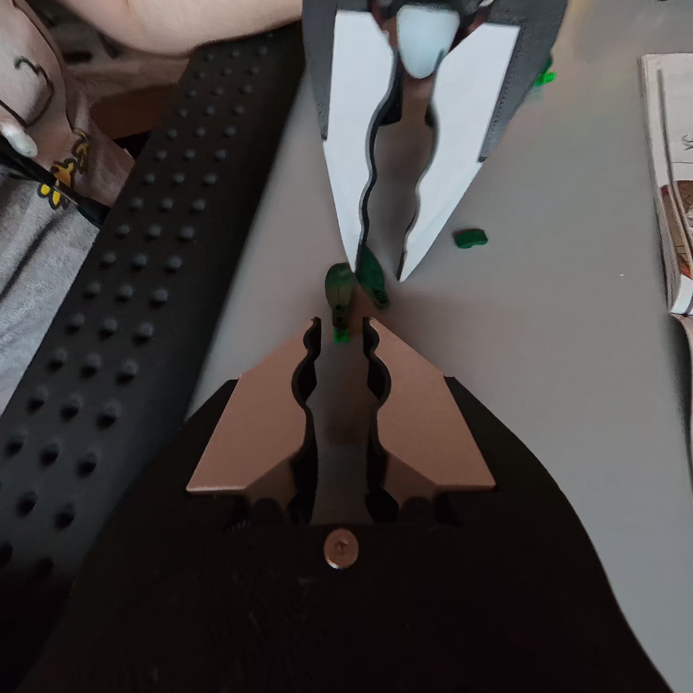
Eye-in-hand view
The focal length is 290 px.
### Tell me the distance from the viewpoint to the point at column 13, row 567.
The camera is 12.7 cm from the point at column 13, row 567.

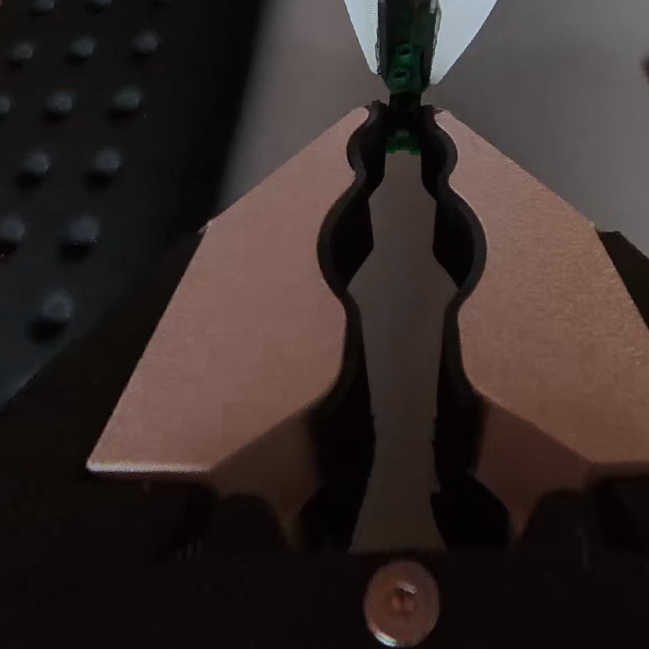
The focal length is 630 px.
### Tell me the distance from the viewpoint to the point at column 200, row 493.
The camera is 7.1 cm from the point at column 200, row 493.

